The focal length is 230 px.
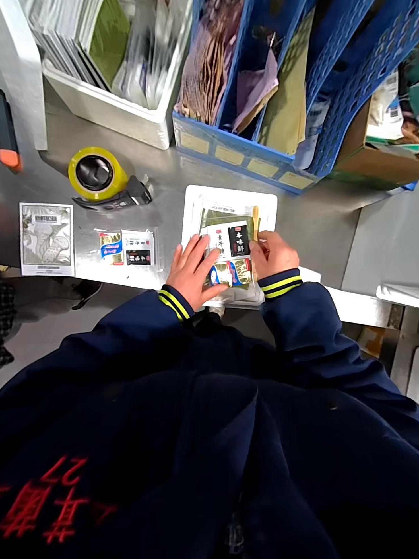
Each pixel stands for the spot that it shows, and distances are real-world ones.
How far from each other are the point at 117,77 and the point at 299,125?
1.140 feet

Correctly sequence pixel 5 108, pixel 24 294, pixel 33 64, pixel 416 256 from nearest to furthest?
pixel 33 64 < pixel 416 256 < pixel 5 108 < pixel 24 294

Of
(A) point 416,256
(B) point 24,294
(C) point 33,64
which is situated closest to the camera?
(C) point 33,64

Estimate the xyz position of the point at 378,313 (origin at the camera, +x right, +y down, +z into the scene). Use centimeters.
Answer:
(45.9, 9.2, 61.2)

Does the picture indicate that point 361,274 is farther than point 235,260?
Yes

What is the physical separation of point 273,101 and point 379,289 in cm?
44.9

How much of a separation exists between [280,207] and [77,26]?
1.573ft

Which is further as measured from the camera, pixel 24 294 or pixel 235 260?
pixel 24 294

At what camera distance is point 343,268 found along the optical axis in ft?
1.926

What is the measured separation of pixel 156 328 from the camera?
1.158 feet

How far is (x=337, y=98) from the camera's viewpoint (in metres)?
0.506

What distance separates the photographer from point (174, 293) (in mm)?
400

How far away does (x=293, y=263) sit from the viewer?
0.371m

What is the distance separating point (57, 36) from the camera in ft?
1.157

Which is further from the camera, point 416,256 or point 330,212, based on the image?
point 330,212

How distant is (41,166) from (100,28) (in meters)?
0.301

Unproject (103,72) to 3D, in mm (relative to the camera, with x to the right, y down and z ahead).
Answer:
(-183, -358, 394)

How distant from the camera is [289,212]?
1.846 feet

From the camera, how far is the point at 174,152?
0.557 meters

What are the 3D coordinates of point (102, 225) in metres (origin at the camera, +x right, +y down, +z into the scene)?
(-0.261, -0.130, 0.549)

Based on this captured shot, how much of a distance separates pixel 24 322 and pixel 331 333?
2.930 feet

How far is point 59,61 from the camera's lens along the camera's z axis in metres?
0.395

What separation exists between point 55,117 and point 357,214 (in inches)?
30.06
